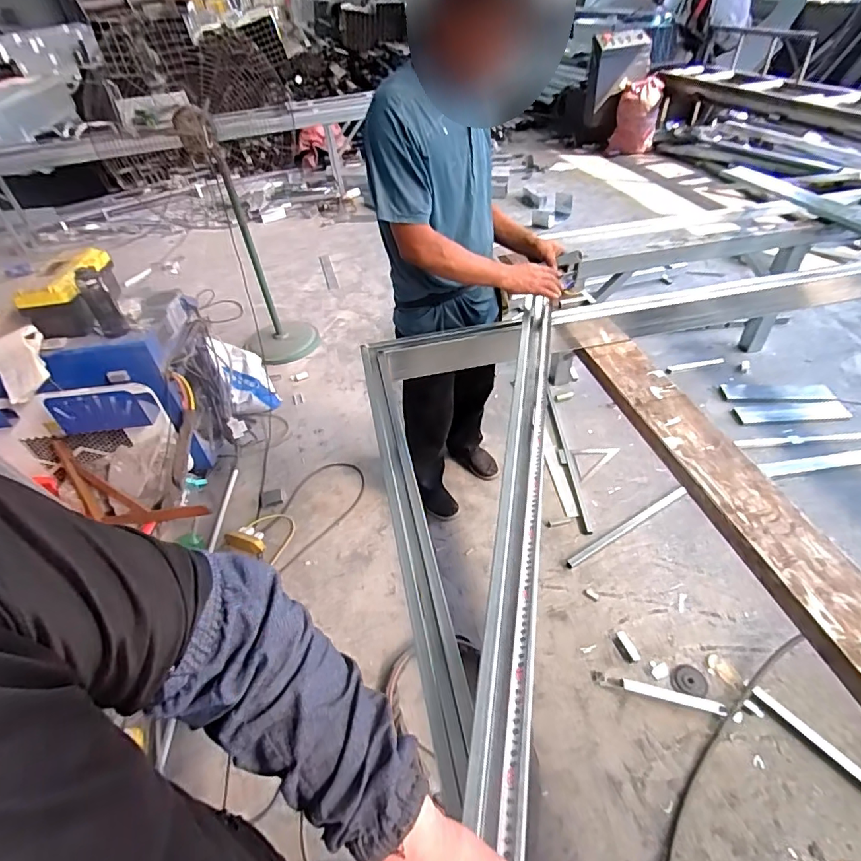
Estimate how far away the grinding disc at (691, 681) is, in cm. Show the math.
Edge pixels: (670, 681), (707, 681)
Real span: about 10.6 cm
Span in pixels = 707 - 670 = 37 px
Focal length: about 490 px
Depth = focal length * real span / span in pixels = 490 * 10.6 / 37 = 140.4 cm
